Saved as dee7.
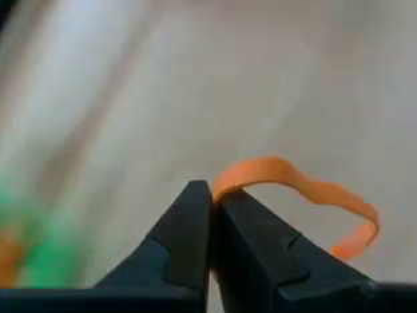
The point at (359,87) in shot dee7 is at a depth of 20.7 centimetres.
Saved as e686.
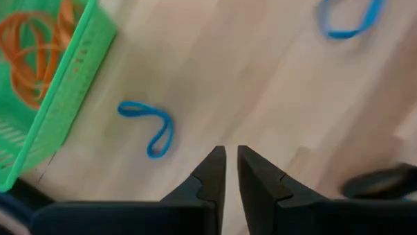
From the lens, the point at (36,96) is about 19.8 centimetres away.
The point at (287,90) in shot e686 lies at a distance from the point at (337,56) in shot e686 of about 4.7 centimetres.
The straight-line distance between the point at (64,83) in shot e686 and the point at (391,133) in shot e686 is 25.2 centimetres.
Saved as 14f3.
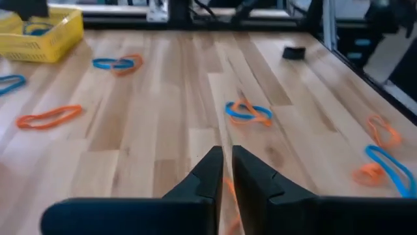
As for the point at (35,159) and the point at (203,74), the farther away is the point at (203,74).
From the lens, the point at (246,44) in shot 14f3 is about 51.1 centimetres away.
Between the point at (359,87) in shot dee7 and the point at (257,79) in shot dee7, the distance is 4.8 centimetres.
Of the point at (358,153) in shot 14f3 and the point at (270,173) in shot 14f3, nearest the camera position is the point at (270,173) in shot 14f3.
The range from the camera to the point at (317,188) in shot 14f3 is 24.2 centimetres.
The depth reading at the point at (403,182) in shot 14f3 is 25.3 centimetres.
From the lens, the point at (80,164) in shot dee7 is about 23.5 centimetres away.
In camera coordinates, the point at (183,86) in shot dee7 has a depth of 22.8 centimetres.
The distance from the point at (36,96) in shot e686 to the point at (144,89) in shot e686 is 9.6 centimetres.
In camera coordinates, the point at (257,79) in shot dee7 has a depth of 21.9 centimetres.
